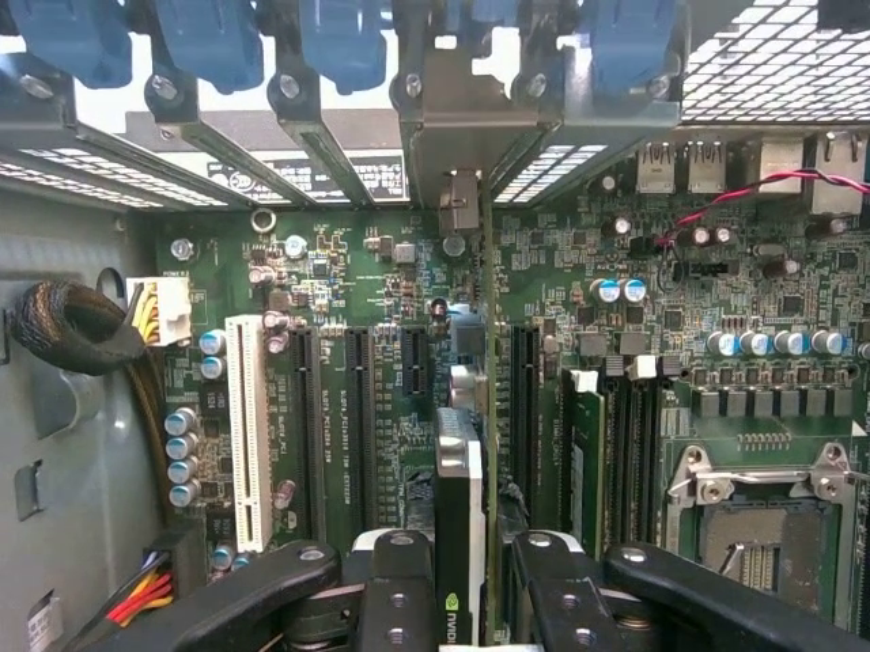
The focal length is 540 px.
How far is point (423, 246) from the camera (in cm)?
19.9
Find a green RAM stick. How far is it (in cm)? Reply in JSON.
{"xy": [585, 455], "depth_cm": 18.6}
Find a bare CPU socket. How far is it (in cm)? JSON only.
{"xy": [761, 523], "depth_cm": 20.9}
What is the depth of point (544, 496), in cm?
20.7
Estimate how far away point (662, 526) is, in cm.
21.0
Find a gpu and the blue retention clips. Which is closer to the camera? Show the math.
Gpu: at (460, 501), depth ~ 13.4 cm
Blue retention clips: at (340, 34), depth ~ 7.6 cm
Depths: 7.6 < 13.4
Closer to the camera: blue retention clips
